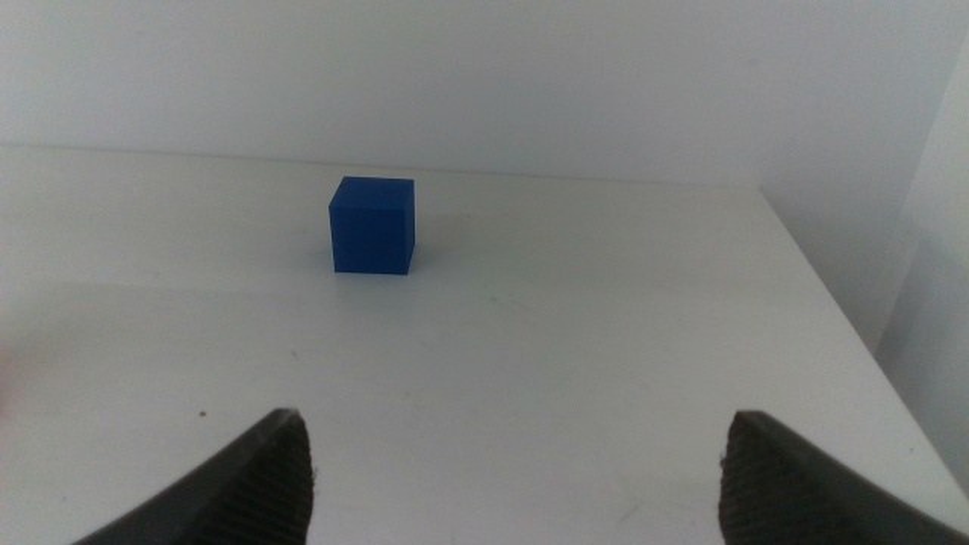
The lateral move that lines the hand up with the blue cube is 80 mm to the left.
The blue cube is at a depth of 448 mm.
